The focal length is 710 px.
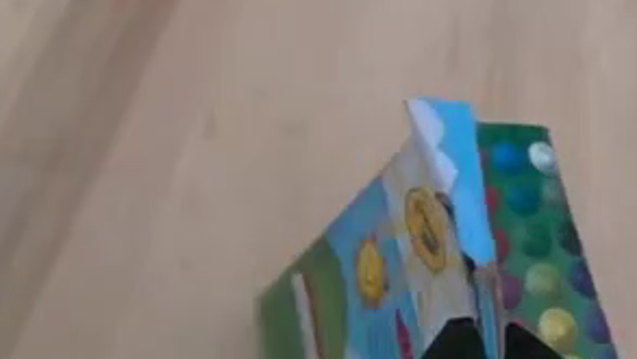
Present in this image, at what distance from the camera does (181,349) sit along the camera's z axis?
191 millimetres

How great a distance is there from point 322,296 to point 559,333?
6.1cm

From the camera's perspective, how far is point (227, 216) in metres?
0.21

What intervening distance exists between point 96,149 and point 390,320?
12.1 cm

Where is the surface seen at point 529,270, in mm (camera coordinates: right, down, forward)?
(35, 15, 112)

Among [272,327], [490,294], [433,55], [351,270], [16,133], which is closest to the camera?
[490,294]

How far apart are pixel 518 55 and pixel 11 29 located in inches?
6.91

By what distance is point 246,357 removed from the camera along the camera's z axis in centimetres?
19.4

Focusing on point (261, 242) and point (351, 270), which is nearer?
point (351, 270)

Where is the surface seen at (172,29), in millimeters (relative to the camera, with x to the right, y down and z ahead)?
(-45, -48, 240)

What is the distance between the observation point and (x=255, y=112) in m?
0.23

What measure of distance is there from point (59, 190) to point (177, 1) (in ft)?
0.26

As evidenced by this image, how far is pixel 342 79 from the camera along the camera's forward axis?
0.814 feet

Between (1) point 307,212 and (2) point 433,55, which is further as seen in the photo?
(2) point 433,55

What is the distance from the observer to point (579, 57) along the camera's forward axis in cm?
28.5

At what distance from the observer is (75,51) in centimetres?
22.7

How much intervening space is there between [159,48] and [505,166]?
14.4 centimetres

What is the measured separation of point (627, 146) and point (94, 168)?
7.66 inches

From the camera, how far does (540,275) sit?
11.3 cm

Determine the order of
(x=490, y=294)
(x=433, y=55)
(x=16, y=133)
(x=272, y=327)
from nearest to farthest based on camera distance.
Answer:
(x=490, y=294), (x=272, y=327), (x=16, y=133), (x=433, y=55)

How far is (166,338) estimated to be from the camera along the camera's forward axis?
19.2 cm

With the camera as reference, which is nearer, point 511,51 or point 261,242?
point 261,242

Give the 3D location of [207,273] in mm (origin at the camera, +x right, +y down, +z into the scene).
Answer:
(-30, 27, 203)
